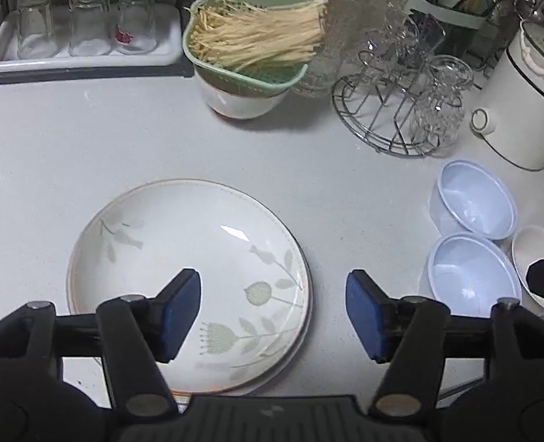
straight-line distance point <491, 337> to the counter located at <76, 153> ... 43.3 cm
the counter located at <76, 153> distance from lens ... 41.8 cm
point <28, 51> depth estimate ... 46.2 cm
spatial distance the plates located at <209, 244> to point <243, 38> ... 21.6 cm
